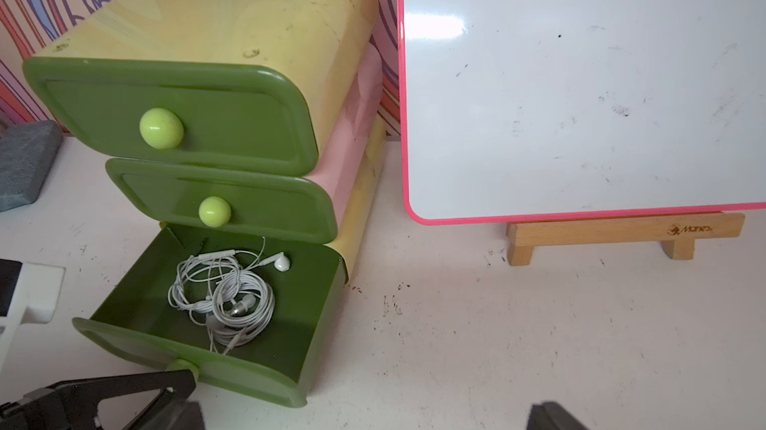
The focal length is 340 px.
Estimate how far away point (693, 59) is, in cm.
27.3
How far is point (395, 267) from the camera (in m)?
0.368
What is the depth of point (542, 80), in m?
0.284
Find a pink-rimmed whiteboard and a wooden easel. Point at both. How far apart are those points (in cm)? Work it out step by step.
Pink-rimmed whiteboard: pixel (621, 66), depth ≈ 27.8 cm
Wooden easel: pixel (675, 230), depth ≈ 30.4 cm
Gap across the image ≈ 14.3 cm
Depth gap = 30.4 − 27.8 = 2.6 cm
Total distance = √(gap across the image² + depth gap²) = √(14.3² + 2.6²) = 14.5 cm
